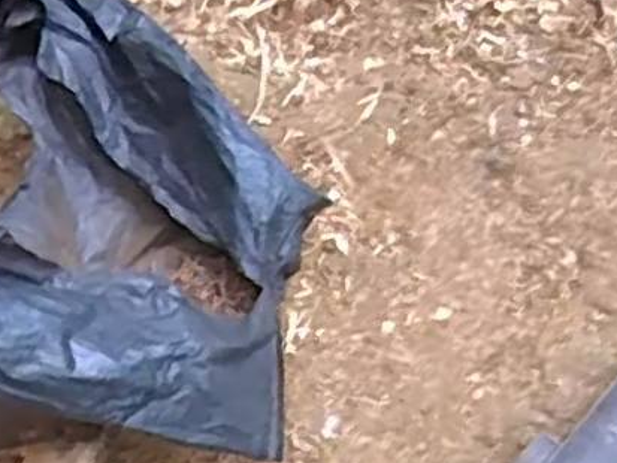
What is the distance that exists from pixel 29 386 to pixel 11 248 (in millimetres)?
67

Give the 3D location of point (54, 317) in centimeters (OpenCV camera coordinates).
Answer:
(-12.5, 4.2, 49.8)

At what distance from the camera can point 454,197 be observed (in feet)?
2.123

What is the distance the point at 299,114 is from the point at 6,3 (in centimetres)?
20.3

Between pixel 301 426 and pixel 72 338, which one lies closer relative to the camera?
pixel 72 338

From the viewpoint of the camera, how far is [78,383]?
49.6 centimetres

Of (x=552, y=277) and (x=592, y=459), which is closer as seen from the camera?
(x=592, y=459)

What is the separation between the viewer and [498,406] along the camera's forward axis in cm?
57.6

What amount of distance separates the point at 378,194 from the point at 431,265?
0.065 m

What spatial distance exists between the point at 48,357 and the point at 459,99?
0.339 metres

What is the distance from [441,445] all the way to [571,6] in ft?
1.100

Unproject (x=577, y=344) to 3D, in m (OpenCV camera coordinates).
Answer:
(0.157, 0.066, 0.590)

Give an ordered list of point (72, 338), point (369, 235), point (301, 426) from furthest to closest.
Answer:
point (369, 235), point (301, 426), point (72, 338)

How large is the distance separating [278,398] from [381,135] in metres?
0.202

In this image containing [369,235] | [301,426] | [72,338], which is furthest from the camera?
[369,235]

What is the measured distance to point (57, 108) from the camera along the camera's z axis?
651mm

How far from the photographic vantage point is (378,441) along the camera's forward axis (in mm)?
569

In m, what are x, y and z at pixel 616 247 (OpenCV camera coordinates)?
(0.189, 0.010, 0.617)

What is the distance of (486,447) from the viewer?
56.6 centimetres

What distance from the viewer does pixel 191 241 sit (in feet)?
2.059

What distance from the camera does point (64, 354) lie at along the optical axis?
1.623 feet

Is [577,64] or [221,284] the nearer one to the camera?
[221,284]

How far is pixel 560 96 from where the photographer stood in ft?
2.242
